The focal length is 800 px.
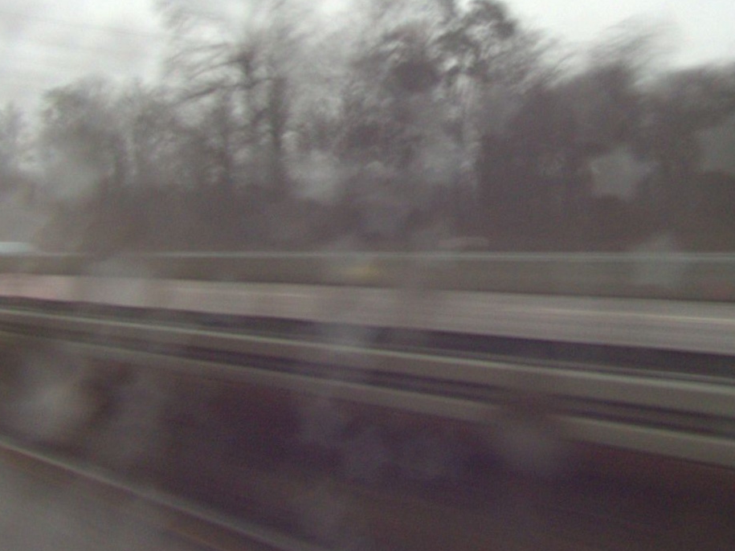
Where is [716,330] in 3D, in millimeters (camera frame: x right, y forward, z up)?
(1536, 3496, -235)

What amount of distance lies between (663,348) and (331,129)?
1834 inches

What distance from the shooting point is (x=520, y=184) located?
12.9 ft

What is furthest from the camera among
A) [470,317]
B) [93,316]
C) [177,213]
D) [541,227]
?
[177,213]

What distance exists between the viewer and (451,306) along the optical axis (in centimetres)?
428

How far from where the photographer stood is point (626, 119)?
35876 millimetres

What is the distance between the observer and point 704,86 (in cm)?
4060

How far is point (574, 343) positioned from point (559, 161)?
36.2 metres

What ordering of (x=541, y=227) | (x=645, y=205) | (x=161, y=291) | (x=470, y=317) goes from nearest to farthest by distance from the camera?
1. (x=645, y=205)
2. (x=541, y=227)
3. (x=470, y=317)
4. (x=161, y=291)

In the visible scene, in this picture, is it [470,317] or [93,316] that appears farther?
[93,316]

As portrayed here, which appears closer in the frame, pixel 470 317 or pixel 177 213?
pixel 470 317

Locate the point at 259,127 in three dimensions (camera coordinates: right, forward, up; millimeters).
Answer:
(-6723, 50211, 9104)

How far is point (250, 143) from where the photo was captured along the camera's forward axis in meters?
50.5

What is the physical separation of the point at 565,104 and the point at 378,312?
40633 mm

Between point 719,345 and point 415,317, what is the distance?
1595 mm

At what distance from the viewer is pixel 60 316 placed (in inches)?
306

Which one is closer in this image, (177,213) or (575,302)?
(575,302)

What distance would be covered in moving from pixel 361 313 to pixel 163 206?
1893 inches

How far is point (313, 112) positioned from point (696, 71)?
2324 centimetres

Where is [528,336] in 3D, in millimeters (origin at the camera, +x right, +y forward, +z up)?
(907, 4514, -331)

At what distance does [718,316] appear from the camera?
3.43m

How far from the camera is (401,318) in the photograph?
461 cm

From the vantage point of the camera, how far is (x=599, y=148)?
35820mm
